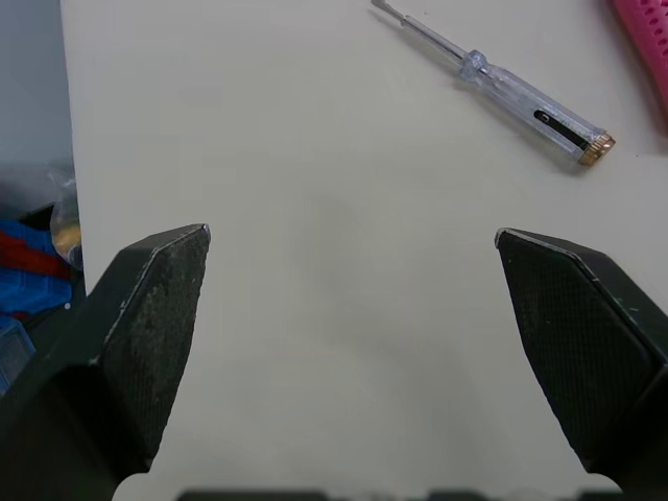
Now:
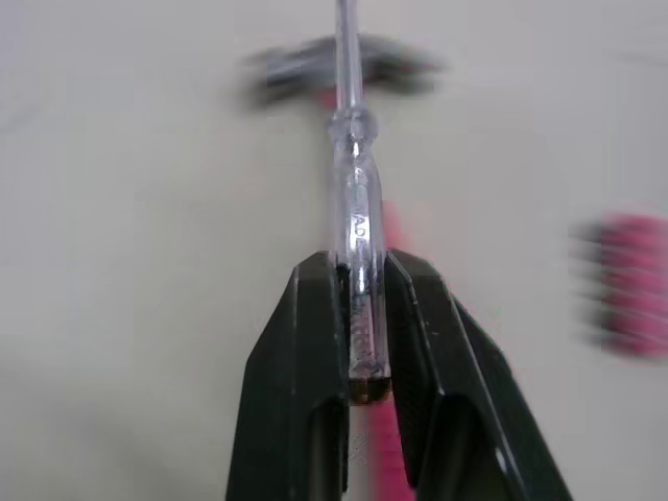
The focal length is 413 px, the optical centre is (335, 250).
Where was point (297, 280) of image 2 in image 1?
on the gripper
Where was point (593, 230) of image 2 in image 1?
out of view
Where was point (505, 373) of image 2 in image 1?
on the gripper
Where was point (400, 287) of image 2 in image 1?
on the gripper
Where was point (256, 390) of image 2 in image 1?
on the gripper
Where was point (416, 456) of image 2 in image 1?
on the gripper
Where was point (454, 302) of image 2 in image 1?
on the gripper
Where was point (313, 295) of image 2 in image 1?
on the gripper
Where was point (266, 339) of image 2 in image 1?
on the gripper
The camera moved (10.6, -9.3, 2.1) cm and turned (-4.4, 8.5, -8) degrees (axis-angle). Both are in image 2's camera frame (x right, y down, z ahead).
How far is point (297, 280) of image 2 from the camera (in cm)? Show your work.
In image 1: it moves with the camera, so can't triangulate
Estimated depth ≈ 7.7 cm
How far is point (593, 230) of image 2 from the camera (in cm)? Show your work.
In image 1: out of view, so can't triangulate
Estimated depth ≈ 15.9 cm
